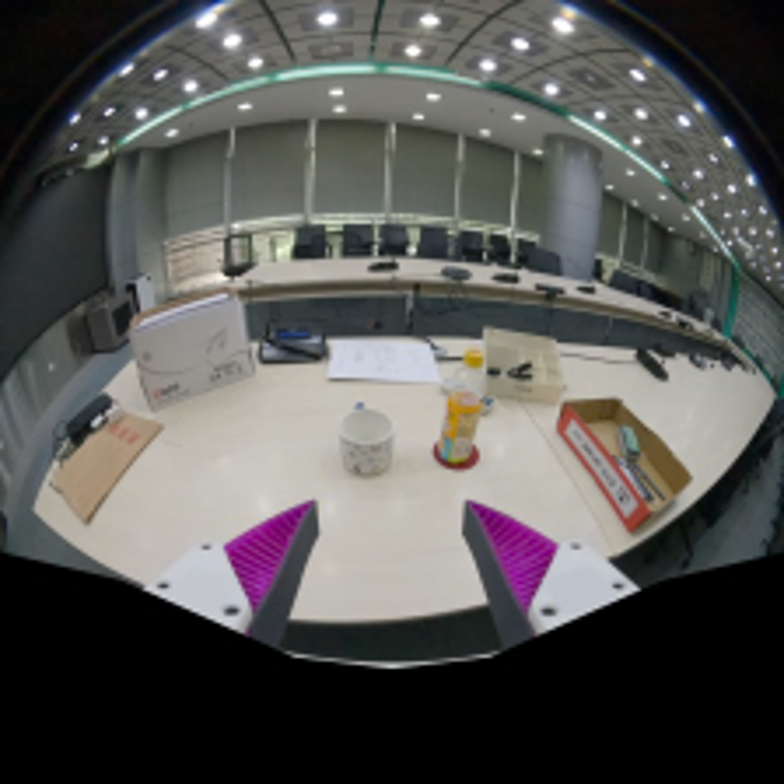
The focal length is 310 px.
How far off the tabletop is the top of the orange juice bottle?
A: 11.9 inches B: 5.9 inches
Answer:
B
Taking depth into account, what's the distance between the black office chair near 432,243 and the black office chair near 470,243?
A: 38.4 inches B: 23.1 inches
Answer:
A
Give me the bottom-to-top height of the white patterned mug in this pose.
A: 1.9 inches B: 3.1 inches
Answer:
B
